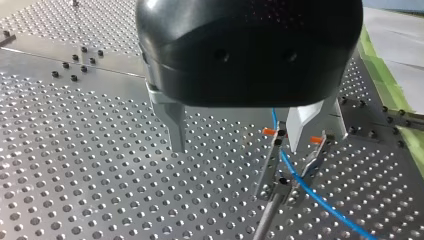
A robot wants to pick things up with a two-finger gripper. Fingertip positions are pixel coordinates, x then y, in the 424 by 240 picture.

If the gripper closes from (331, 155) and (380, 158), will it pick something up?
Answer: No

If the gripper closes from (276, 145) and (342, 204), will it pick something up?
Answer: Yes

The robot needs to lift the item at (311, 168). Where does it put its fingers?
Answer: [[284, 172], [335, 179]]

